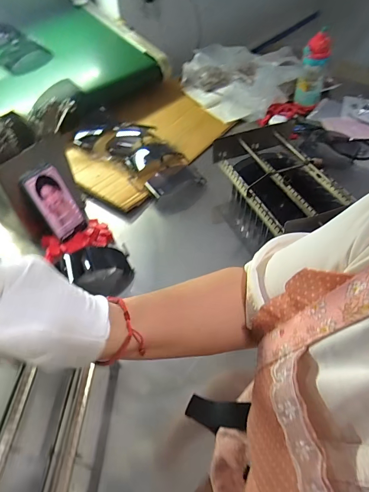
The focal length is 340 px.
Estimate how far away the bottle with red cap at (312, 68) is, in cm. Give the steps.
Edges: (322, 30), (303, 106)
Actual size ≈ 24.9 cm
Size in the image = √((322 - 303)² + (106 - 30)²) = 78 px
Distance = focal length · actual size / size in the image = 340 · 24.9 / 78 = 108.5 cm
